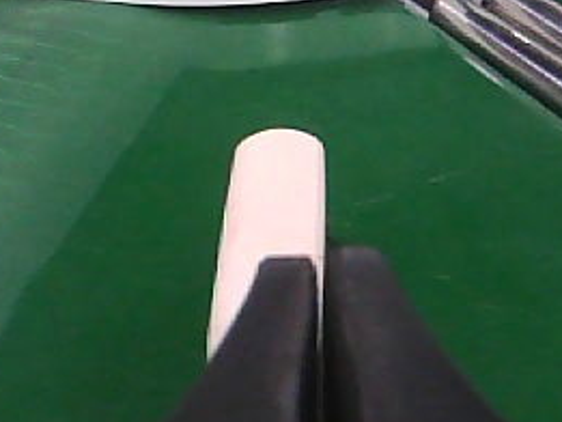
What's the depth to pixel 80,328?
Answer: approx. 17.4 inches
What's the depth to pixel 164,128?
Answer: approx. 21.9 inches
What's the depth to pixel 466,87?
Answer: approx. 23.0 inches
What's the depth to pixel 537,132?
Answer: approx. 21.5 inches
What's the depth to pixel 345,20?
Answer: approx. 25.4 inches
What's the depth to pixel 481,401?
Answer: approx. 3.6 inches
